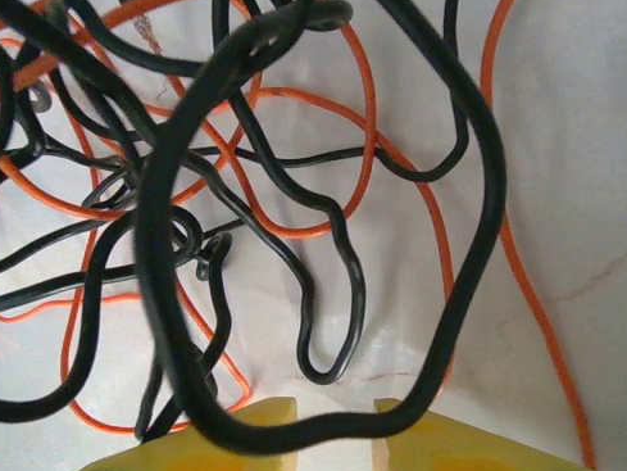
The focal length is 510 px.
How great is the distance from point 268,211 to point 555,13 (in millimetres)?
69

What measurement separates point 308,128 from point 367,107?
19 mm

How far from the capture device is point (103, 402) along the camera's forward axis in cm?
18.5

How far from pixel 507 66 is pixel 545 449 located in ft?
0.23

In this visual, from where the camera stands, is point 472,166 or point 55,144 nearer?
point 472,166

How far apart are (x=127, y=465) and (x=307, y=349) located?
54 mm

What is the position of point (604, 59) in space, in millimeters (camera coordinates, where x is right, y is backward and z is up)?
(43, -72, 26)

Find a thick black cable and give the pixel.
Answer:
(164, 267)

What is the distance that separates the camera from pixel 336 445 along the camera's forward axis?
12.1 cm

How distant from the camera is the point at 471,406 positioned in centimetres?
9.8

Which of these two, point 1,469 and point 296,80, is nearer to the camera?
point 296,80

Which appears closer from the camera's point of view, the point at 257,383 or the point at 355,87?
the point at 355,87

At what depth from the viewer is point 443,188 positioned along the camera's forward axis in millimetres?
91

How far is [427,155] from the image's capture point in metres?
0.09

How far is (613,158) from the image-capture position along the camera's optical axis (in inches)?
2.92

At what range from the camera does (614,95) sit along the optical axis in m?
0.07

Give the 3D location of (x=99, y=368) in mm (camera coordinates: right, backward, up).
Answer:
(-76, -180, -48)

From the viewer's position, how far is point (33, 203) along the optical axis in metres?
0.18
